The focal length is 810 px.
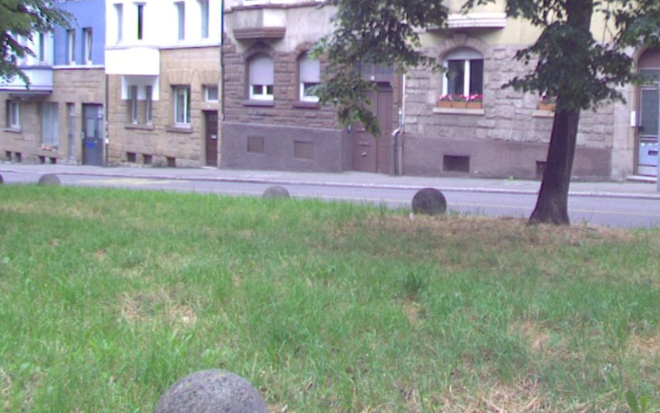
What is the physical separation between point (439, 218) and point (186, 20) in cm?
2603

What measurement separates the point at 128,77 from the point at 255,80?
27.3 ft

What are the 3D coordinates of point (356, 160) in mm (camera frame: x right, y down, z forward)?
(816, -1364, 24805)

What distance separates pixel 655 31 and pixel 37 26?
31601 mm

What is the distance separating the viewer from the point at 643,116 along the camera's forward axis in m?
15.9

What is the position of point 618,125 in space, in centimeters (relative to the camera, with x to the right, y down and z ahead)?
(682, -184, 1865)

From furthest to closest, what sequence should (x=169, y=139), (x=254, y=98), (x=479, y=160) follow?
1. (x=169, y=139)
2. (x=254, y=98)
3. (x=479, y=160)

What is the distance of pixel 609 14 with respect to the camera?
7.39 m

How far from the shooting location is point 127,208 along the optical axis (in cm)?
806

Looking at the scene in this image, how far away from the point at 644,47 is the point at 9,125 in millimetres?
34481

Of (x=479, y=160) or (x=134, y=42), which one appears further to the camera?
(x=134, y=42)

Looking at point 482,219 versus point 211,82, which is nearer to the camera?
point 482,219

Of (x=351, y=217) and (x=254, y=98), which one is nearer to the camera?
(x=351, y=217)

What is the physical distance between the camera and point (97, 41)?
109 feet

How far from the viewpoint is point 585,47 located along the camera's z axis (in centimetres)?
727

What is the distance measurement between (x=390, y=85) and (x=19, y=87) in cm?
2485

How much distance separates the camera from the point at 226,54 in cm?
2884

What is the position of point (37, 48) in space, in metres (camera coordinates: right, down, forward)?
(-13.85, -7.36, 39.45)

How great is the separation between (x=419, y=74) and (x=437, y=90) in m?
0.86

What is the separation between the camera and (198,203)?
8.14 m

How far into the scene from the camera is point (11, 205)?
8.72 meters

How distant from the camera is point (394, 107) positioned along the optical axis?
23.3 m

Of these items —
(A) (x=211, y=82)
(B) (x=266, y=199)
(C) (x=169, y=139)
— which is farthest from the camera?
(C) (x=169, y=139)
